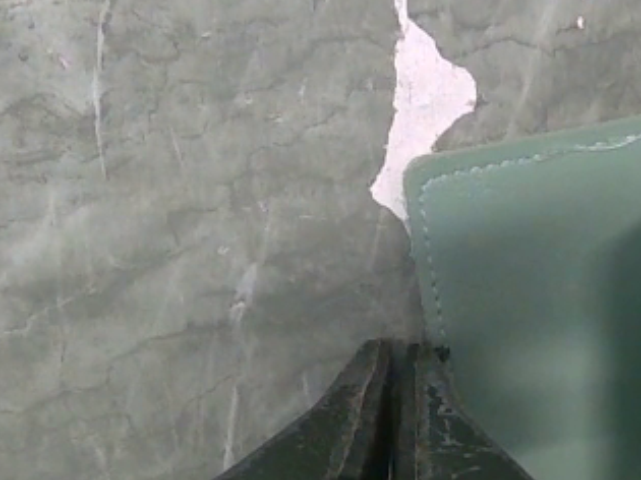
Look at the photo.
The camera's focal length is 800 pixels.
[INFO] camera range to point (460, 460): 8.9 centimeters.
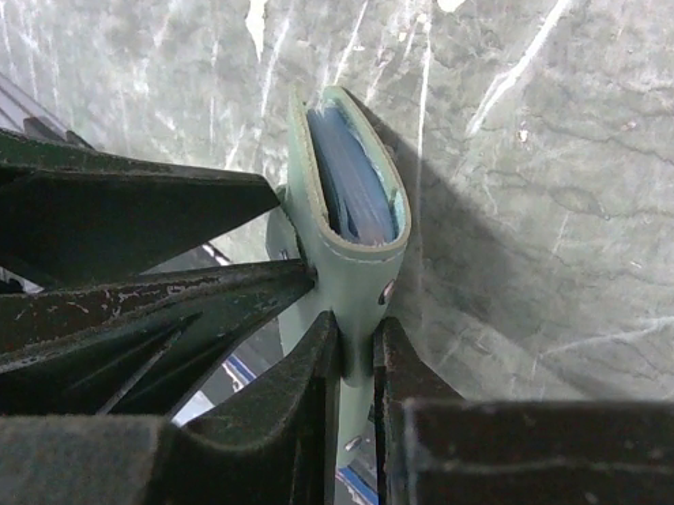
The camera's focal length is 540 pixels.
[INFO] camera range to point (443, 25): 13.2 centimeters.
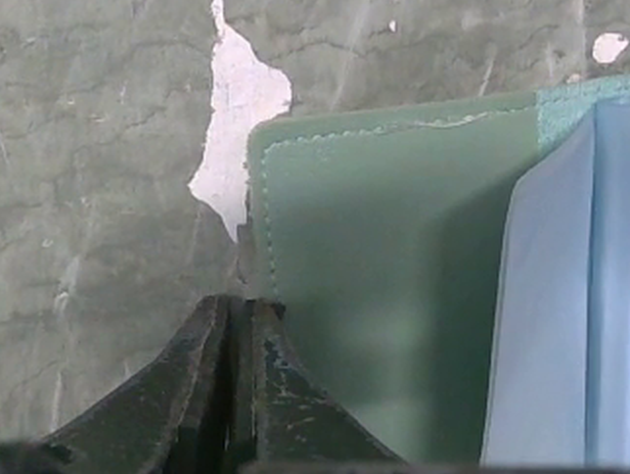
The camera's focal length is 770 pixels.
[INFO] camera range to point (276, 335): 12.1 centimeters.
